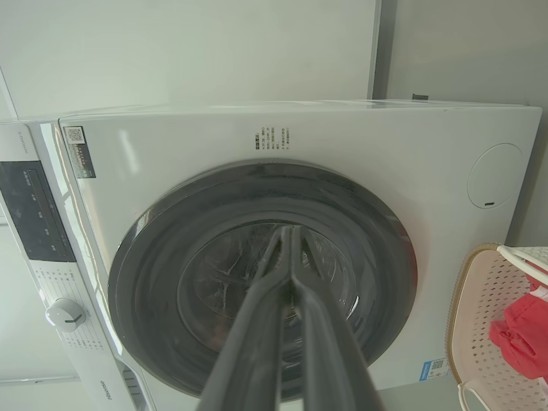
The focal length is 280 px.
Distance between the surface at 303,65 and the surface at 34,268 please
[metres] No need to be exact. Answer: Around 0.86 metres.
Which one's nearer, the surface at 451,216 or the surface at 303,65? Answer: The surface at 451,216.
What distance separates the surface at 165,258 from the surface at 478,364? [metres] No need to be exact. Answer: Around 0.54 metres.
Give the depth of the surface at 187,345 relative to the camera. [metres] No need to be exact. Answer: Around 0.48 metres.
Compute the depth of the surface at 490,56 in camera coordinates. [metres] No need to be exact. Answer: Around 0.49 metres.
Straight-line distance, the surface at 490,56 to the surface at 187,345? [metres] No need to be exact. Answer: Around 0.76 metres.
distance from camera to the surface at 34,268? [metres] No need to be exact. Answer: Around 0.52 metres.
